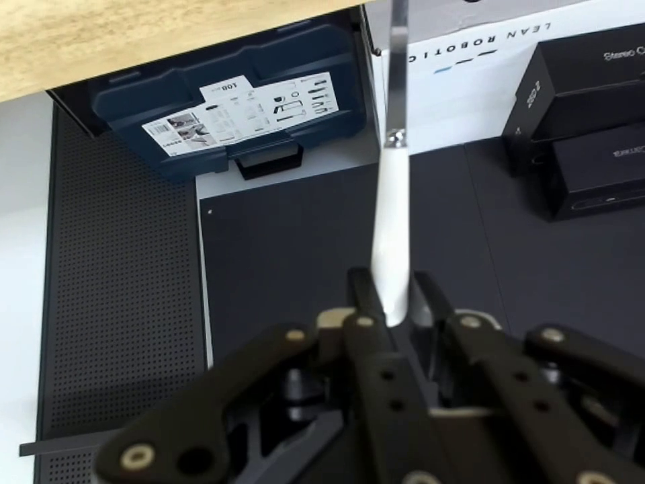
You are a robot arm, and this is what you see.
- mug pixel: no mug in this image
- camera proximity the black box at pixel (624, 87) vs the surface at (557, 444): the surface at (557, 444)
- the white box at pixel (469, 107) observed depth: 70.9 cm
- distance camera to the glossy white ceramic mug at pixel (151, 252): not visible
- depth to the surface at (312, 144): 87.3 cm
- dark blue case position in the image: (287, 56)
